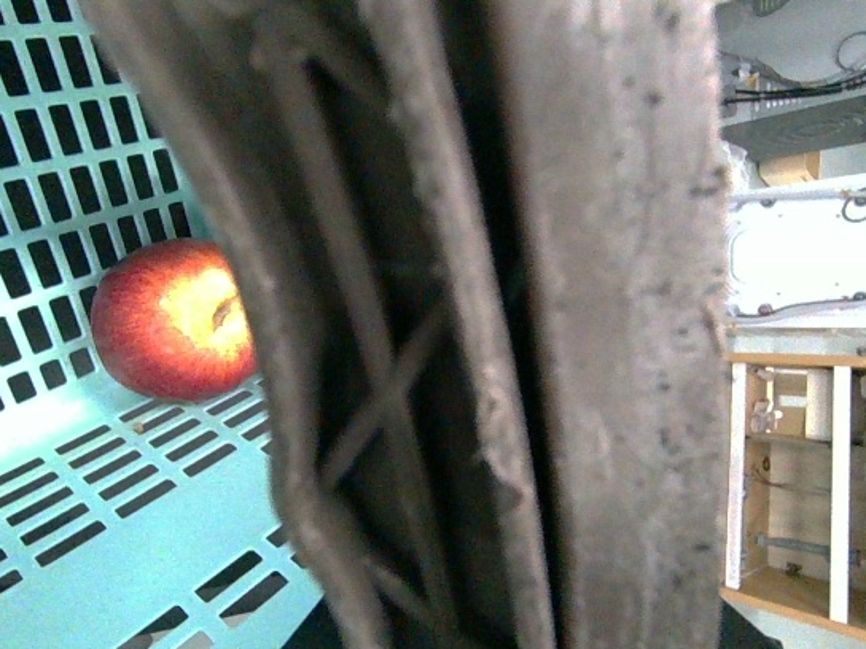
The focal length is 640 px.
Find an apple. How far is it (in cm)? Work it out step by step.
Pixel: (172, 339)
Opposite edges: (143, 249), (193, 400)
Size in pixels = sqrt((193 - 143)**2 + (400 - 249)**2) = 159 px
True size ~ 6.9 cm
Distance = focal length * true size / size in pixels = 640 * 6.9 / 159 = 27.8 cm
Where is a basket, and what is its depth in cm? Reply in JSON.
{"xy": [109, 554], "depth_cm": 21.9}
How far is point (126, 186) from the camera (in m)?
0.284
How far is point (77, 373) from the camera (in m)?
0.279
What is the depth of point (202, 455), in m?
0.260
